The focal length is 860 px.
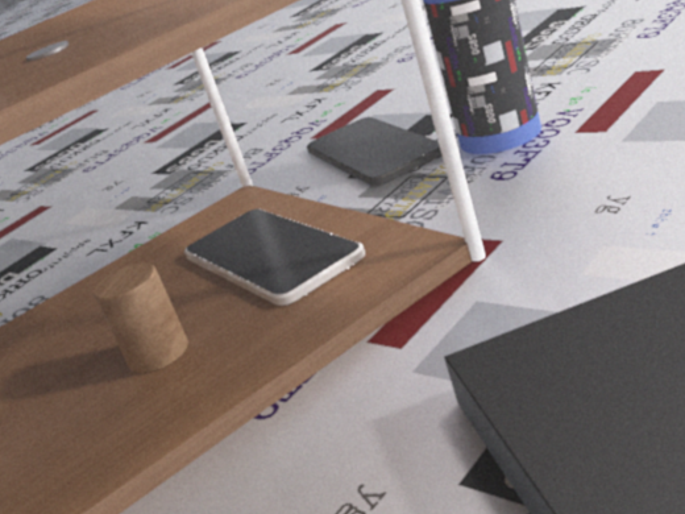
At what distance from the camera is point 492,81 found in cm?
66.5

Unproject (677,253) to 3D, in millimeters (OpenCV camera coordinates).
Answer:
(186, -2, 495)

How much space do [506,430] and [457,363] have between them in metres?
0.056

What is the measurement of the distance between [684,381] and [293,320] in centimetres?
23.8

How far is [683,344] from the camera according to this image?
1.240 ft

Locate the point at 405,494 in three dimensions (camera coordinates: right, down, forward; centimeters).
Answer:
(2.8, 10.7, 38.9)

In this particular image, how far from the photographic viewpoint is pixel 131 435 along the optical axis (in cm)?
46.8

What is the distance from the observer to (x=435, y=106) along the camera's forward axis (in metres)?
0.506

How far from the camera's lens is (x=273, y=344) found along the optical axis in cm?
50.9

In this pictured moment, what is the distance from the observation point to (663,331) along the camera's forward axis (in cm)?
39.0

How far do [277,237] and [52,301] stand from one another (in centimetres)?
19.4

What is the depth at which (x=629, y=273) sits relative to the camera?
491 millimetres

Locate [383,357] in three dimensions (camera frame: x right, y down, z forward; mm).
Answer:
(23, 57, 488)

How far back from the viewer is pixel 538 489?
1.079ft

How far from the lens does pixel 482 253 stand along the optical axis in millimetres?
552
